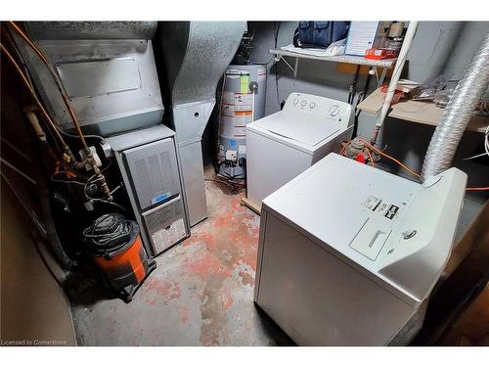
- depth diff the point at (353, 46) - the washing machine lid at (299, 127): -0.28m
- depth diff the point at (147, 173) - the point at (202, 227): -0.61m
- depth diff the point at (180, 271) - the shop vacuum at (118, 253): 0.37m
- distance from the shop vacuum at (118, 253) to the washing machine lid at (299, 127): 1.53m
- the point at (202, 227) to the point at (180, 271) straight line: 0.47m
